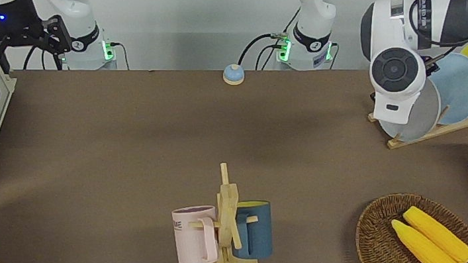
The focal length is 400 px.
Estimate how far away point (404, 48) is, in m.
0.653
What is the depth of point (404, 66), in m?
0.653
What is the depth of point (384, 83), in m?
0.674
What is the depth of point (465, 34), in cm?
64.9
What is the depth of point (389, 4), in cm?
69.3
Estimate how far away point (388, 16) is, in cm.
68.6
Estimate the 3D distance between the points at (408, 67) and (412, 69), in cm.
0.7
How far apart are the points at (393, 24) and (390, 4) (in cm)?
4.1
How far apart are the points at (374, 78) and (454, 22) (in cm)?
14.4
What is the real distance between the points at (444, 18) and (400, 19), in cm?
6.4
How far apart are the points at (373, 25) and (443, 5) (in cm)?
10.5
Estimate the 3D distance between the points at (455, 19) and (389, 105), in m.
0.201
